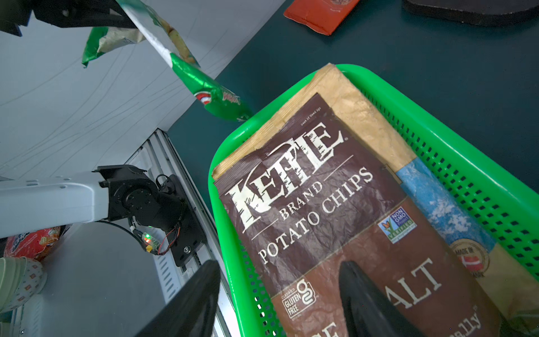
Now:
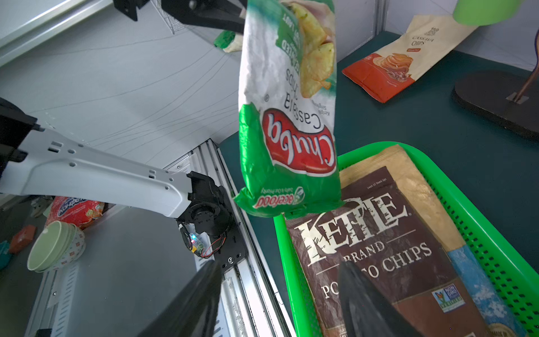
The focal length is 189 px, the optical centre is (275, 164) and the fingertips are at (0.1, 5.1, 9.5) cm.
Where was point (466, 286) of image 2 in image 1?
[419, 205]
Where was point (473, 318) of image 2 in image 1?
[428, 241]
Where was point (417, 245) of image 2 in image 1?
[356, 172]
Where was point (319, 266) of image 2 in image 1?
[254, 230]
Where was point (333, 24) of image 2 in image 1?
out of view
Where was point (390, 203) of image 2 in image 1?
[324, 133]
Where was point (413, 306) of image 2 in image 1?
[359, 246]
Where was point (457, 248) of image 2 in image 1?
[406, 164]
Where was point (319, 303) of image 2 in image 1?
[259, 272]
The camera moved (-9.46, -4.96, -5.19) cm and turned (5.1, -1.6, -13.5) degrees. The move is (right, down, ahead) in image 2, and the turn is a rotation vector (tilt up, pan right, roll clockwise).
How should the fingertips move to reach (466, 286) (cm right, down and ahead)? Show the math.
Match in image 1: (419, 205)
Lens distortion: small
Without the rotation = (419, 205) rotated by (-5.1, 1.6, 13.5) degrees = (416, 259)
Disparity in x = 416 - 466 = -50 px
Pixels from centre = 416 - 275 = 141 px
Depth = (focal length * move right - pixels from centre * move ahead) / disparity = (189 * (-9.46) - 141 * (-5.19)) / (-50) = (-1787.94 - (-731.79)) / (-50) = -1056.15 / (-50) = 21.1 cm
Right of the camera: about 21.3 cm
Down from the camera: about 12.7 cm
From the fingertips = (right, down, depth) - fingertips = (21.3, 12.7, 21.1) - (0.1, 5.1, 9.5) = (21.2, 7.6, 11.6) cm
Is that point where the fingertips would close? no
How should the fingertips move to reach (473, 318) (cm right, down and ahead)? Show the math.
Match in image 1: (428, 241)
Lens distortion: small
Without the rotation = (428, 241) rotated by (-5.1, 1.6, 13.5) degrees = (419, 301)
Disparity in x = 419 - 473 = -54 px
Pixels from centre = 419 - 275 = 144 px
Depth = (focal length * move right - pixels from centre * move ahead) / disparity = (189 * (-9.46) - 144 * (-5.19)) / (-54) = (-1787.94 - (-747.36)) / (-54) = -1040.58 / (-54) = 19.3 cm
Right of the camera: about 20.2 cm
Down from the camera: about 14.8 cm
From the fingertips = (right, down, depth) - fingertips = (20.2, 14.8, 19.3) - (0.1, 5.1, 9.5) = (20.1, 9.7, 9.8) cm
Is that point where the fingertips would close? no
